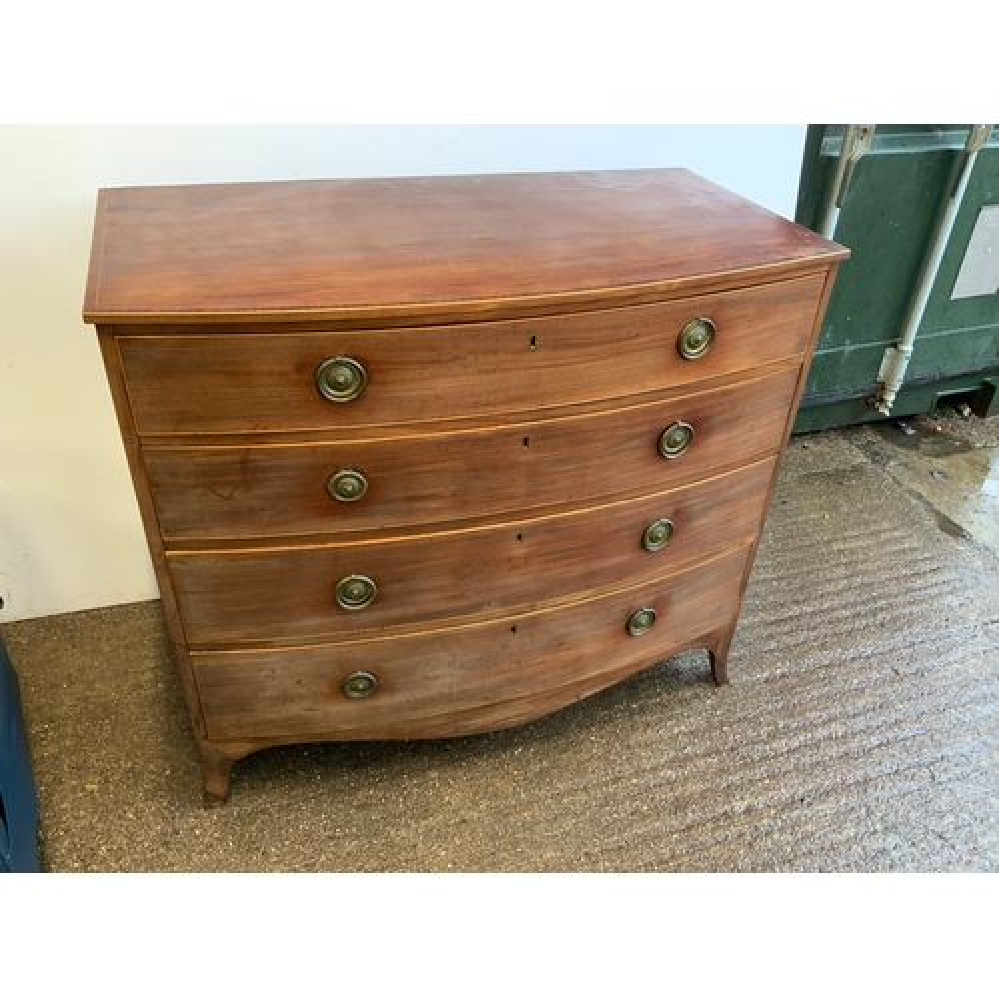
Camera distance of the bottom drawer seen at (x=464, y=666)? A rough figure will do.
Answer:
The camera is 209 centimeters from the bottom drawer seen at (x=464, y=666).
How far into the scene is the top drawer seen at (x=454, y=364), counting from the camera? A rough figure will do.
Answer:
It's about 177 centimeters away.
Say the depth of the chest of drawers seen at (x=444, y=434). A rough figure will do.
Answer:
About 182 centimeters.
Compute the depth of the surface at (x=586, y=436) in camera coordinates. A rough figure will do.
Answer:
Close to 191 centimeters.
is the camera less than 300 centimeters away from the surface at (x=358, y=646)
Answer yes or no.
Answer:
yes
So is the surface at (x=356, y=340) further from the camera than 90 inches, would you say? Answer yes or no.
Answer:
no
